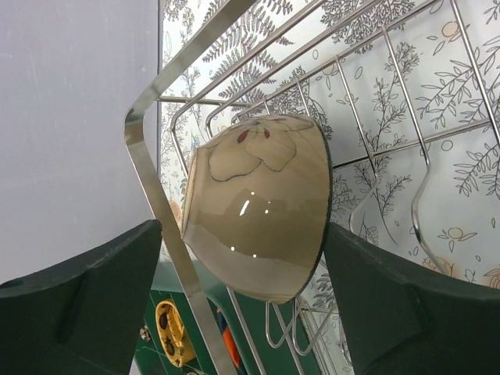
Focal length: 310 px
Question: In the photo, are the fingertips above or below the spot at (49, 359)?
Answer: above

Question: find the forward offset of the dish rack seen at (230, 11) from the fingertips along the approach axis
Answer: approx. 5.0 centimetres

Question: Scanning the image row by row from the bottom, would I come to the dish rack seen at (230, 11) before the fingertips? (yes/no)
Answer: no

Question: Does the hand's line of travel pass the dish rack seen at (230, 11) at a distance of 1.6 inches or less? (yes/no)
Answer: no

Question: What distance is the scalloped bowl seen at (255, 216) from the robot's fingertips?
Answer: approx. 1.7 centimetres

